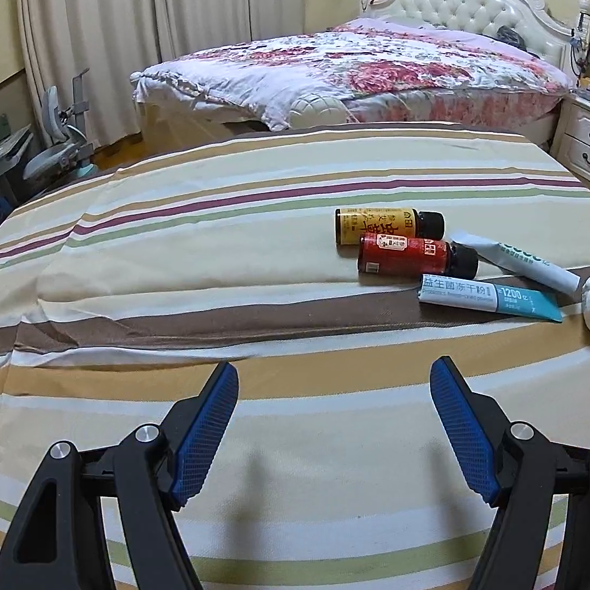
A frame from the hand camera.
1. If a laser pointer's dot moved from the pale tube to the red-labelled bottle located at <414, 256> on a screen displaying this picture, would it travel right or left?
A) left
B) right
A
2. If the arm was aimed at the pale tube but stopped at the yellow-labelled bottle located at <385, 227>, on which side of its target did it miss, right or left?
A) right
B) left
B
